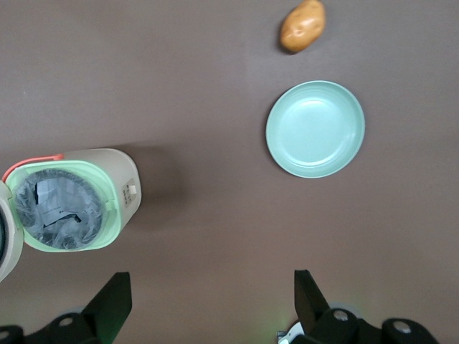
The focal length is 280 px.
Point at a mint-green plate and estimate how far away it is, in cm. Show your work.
Position in the image: (316, 121)
Edge pixels: (266, 129), (364, 129)
Apparent size = 364 - 266 = 98 px
Physical size ~ 20.2 cm
Depth = focal length * physical size / apparent size = 280 * 20.2 / 98 = 57.7 cm
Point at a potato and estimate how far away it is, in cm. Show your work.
Position in the image: (303, 25)
Edge pixels: (290, 13), (316, 38)
Apparent size = sqrt((316 - 290)**2 + (38 - 13)**2) = 36 px
Physical size ~ 6.4 cm
Depth = focal length * physical size / apparent size = 280 * 6.4 / 36 = 49.8 cm
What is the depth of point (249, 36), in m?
0.54
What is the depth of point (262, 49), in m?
0.54
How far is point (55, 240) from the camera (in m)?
0.45
